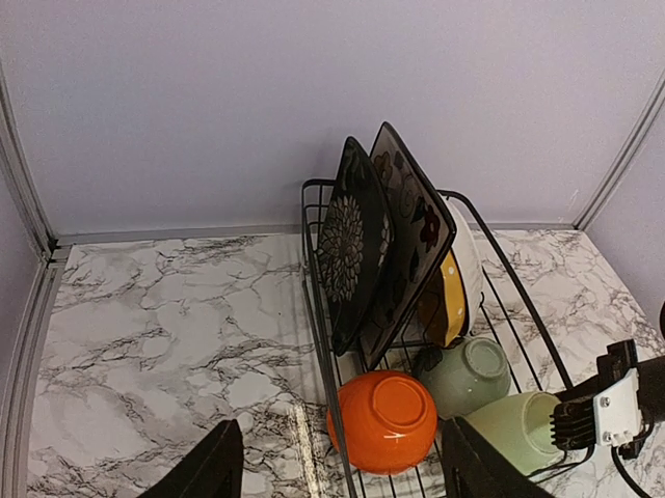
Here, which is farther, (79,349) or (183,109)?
(183,109)

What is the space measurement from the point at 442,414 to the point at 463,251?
18.5 cm

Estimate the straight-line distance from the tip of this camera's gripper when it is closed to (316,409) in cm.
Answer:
29.0

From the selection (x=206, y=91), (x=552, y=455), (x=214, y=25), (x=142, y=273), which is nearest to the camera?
(x=552, y=455)

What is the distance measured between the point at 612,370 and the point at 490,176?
0.467 m

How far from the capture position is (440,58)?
0.422 meters

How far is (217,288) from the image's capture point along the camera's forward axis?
0.443 meters

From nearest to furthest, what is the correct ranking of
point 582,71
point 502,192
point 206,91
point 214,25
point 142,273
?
point 214,25 → point 206,91 → point 142,273 → point 582,71 → point 502,192

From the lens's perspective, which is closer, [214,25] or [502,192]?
[214,25]

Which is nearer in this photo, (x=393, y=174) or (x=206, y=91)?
(x=393, y=174)

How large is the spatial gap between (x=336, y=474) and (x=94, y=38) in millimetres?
558

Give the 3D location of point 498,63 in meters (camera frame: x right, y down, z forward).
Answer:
(0.242, -0.292, 0.440)

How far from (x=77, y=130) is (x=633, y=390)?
0.651 metres

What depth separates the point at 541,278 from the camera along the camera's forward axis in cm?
59.3

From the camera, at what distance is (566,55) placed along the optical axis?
44.1 cm

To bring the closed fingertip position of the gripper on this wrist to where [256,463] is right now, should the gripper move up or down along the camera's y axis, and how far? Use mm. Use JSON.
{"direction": "down", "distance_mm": 153}

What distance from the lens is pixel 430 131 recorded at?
0.510 m

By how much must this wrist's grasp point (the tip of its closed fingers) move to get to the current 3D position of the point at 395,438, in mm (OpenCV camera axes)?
(50, 111, 192)

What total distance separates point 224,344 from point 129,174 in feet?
0.920

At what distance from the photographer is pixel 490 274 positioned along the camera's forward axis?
1.871ft

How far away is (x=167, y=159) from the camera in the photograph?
0.437 metres

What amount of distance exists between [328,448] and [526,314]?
386 mm

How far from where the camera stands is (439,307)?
0.352 m

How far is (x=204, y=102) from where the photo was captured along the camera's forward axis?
39.5 cm

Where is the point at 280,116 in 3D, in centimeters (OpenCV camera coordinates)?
(-7.8, -18.7, 43.9)

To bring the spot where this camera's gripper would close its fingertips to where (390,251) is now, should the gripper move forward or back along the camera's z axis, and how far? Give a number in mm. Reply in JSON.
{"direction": "forward", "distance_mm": 227}

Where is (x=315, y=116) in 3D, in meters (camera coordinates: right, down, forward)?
(-0.032, -0.190, 0.452)
